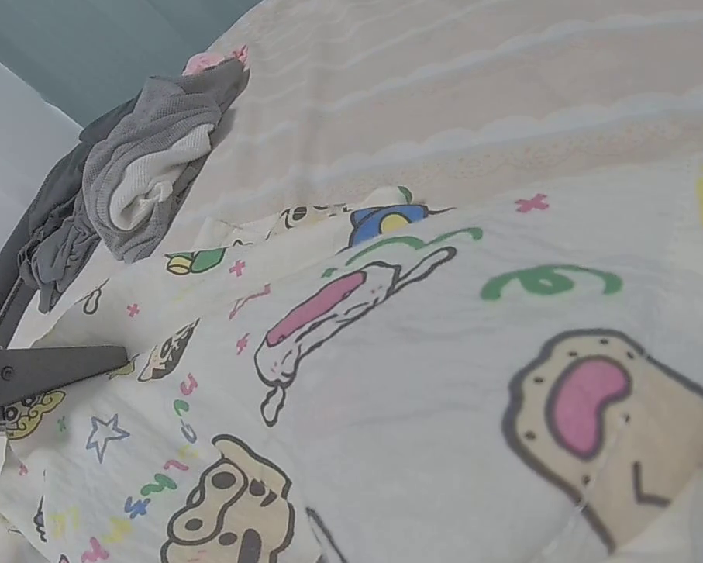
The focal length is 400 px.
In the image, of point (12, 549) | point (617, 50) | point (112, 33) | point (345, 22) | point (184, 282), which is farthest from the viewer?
point (112, 33)

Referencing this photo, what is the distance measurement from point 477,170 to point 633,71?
85 mm

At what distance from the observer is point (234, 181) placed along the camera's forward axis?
31.5cm

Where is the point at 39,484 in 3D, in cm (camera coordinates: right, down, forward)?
(-15.6, 9.5, 15.2)

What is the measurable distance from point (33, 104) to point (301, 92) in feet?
7.920

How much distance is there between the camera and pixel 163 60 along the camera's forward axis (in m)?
1.683

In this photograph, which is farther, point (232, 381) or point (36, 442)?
point (36, 442)

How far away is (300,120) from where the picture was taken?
11.82 inches

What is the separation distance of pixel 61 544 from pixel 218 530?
0.248 feet

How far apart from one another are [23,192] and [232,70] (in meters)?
2.120

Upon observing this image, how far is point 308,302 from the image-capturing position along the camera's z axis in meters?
0.131

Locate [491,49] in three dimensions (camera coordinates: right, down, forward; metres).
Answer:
(0.079, -0.136, 0.211)

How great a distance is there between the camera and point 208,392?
5.61 inches

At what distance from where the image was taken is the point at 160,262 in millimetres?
222

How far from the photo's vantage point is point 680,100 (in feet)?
0.400

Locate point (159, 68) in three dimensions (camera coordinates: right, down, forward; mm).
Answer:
(-905, -1028, 1715)

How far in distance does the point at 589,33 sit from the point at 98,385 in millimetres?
312

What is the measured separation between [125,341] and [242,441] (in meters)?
0.135

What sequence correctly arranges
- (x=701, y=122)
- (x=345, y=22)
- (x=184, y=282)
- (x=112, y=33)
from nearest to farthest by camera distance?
(x=701, y=122) < (x=184, y=282) < (x=345, y=22) < (x=112, y=33)

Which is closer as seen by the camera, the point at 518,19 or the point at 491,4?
the point at 518,19

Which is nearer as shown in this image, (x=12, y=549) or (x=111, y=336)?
(x=111, y=336)

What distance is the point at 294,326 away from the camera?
0.126 meters

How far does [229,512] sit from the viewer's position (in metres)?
0.112
